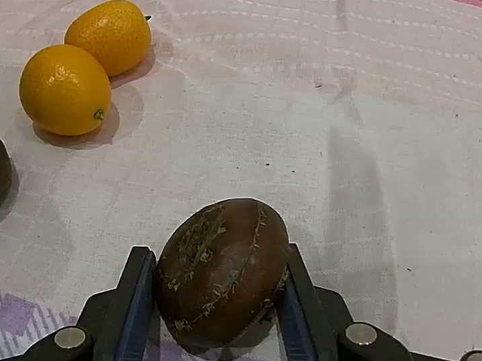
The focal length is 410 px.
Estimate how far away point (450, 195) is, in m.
0.136
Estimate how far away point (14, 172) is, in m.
0.156
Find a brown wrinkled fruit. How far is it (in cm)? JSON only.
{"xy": [224, 273], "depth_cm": 9.4}
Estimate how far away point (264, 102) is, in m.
0.171
